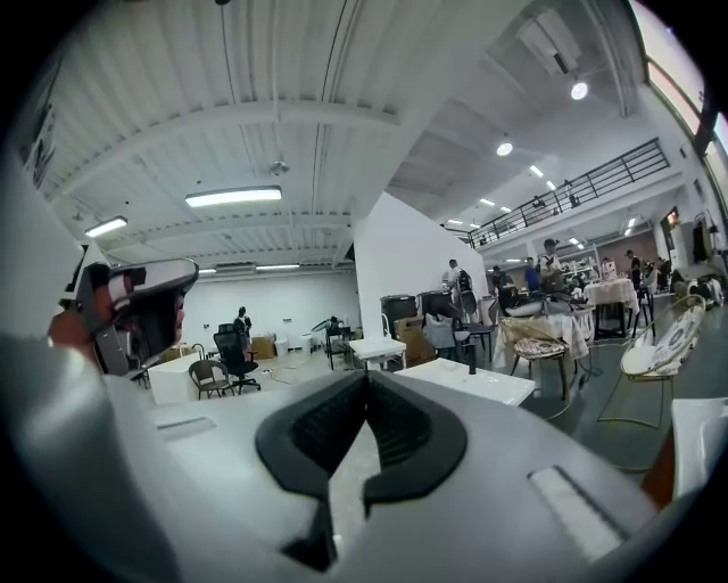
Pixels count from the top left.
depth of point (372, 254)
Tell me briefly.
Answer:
Along the camera's viewing axis, point (372, 254) is 8.4 ft out.
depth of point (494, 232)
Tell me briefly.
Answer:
Along the camera's viewing axis, point (494, 232) is 19.0 ft out.
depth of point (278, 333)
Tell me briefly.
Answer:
Along the camera's viewing axis, point (278, 333) is 16.2 ft out.
